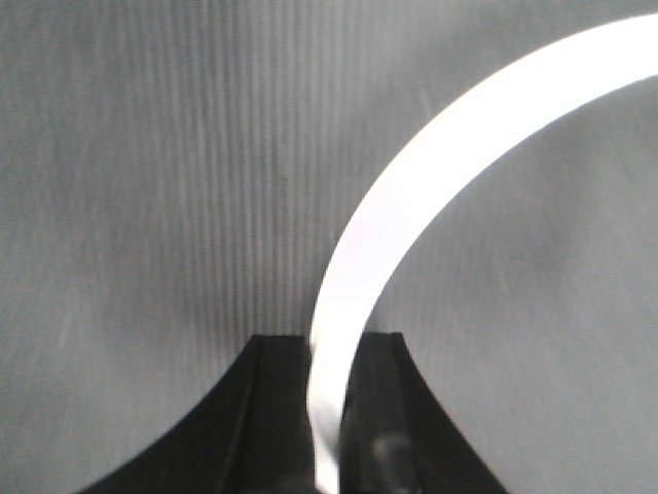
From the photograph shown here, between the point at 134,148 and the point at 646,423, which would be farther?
the point at 646,423

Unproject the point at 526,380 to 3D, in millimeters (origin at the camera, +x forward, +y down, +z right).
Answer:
(149, 45, 61)

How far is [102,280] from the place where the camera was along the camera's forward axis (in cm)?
13.3

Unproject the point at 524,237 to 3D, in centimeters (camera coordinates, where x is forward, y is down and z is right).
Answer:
(13.3, 0.3, 5.4)

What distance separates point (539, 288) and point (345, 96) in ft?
0.24

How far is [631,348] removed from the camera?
14.6 cm

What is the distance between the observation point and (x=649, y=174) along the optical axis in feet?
0.42

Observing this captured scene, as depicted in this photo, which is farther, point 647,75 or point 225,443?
point 647,75

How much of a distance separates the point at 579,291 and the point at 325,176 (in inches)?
3.03

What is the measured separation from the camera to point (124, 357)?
141 millimetres

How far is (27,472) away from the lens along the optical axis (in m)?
0.15

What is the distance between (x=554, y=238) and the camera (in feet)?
0.44

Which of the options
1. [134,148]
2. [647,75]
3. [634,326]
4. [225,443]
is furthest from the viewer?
[634,326]

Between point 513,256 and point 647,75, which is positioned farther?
point 513,256

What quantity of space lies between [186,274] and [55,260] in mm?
33

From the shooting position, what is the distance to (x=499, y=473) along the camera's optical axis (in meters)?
0.16

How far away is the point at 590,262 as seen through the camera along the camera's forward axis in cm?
13.6

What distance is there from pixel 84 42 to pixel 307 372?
3.40 inches

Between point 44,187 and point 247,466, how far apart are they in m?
0.09

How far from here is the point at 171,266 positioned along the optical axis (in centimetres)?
13.2

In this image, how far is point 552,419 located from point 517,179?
3.07 inches

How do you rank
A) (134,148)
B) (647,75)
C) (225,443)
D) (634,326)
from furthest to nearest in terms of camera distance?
(634,326) → (134,148) → (647,75) → (225,443)

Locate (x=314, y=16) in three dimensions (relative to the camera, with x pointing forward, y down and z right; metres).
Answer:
(0.110, -0.045, -0.001)
